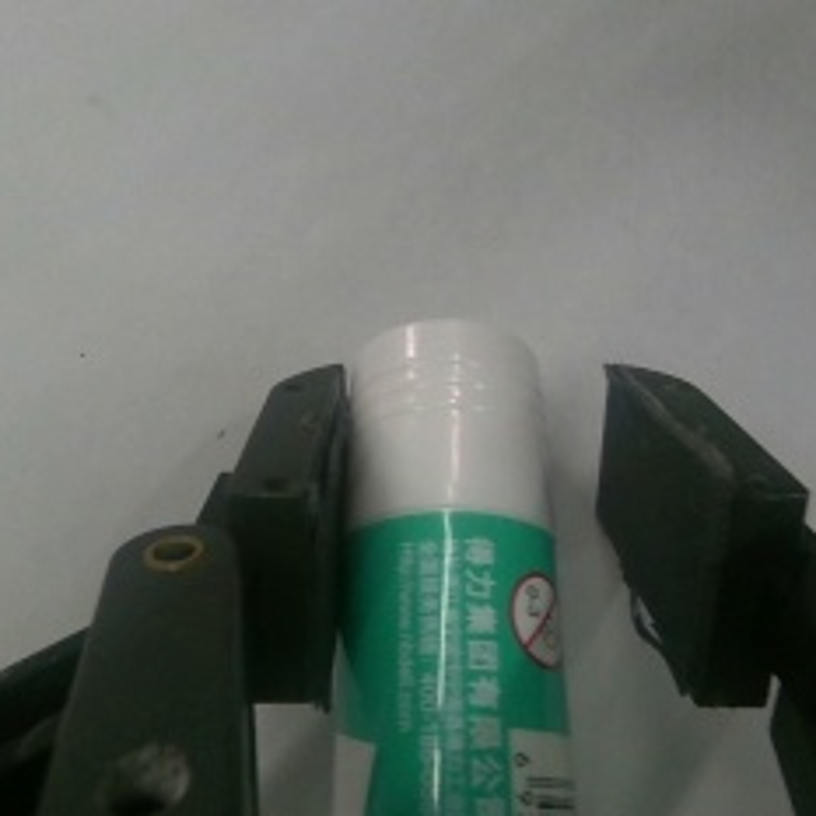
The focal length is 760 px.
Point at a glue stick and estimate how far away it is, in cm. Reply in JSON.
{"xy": [453, 716], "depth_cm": 7.3}
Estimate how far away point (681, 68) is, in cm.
15.8
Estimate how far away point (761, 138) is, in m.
0.15
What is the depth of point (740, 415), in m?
0.12
